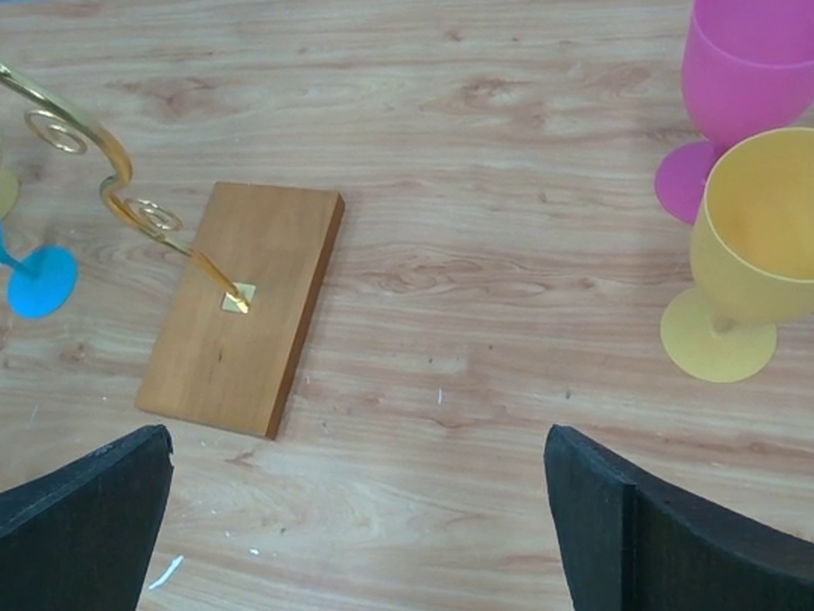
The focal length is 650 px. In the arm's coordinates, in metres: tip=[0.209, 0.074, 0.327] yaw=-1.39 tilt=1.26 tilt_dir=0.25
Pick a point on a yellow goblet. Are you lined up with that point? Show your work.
Yellow goblet: at (801, 217)
Where the gripper would land if it went straight down: (479, 560)
Error right in the image ≈ 0.195 m
Error up in the image ≈ 0.165 m
Image right, in the arm's axes = (cos(yaw), sin(yaw)) = (cos(-1.39), sin(-1.39)) = (0.180, -0.984)
Image up, in the arm's axes = (-sin(yaw), cos(yaw)) = (0.984, 0.180)
Move = error right * image right + error up * image up = 0.195 * (0.180, -0.984) + 0.165 * (0.984, 0.180) = (0.197, -0.162) m
Goal = tip + move = (0.209, 0.074) + (0.197, -0.162) = (0.406, -0.088) m
Length of the move = sqrt(0.197^2 + (-0.162)^2) = 0.255 m
Lined up (within 0.02 m)? 0.255 >= 0.02, so no
